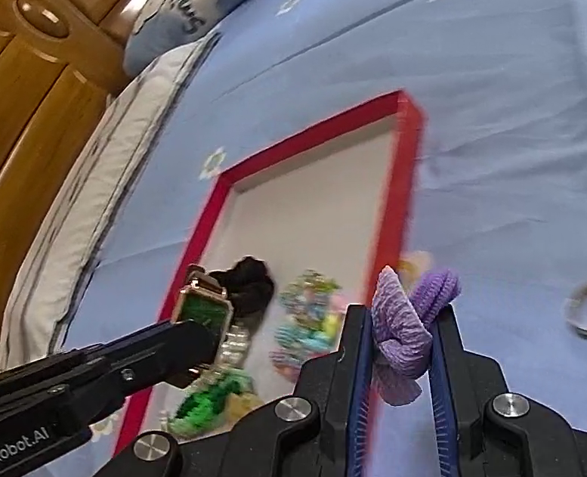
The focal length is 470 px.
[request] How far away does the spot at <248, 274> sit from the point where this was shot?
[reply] 12.7in
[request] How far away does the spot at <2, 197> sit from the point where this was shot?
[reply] 38.0in
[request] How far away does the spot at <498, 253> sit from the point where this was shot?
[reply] 8.2in
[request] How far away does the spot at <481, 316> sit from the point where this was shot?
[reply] 7.7in
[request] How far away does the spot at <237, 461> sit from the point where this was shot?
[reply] 2.8in
